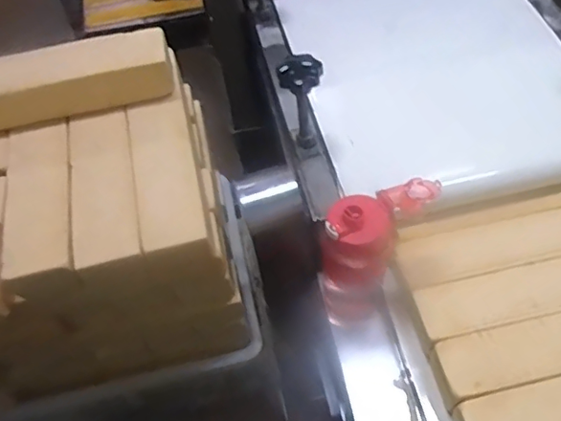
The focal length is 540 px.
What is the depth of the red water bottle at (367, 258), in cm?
68.9
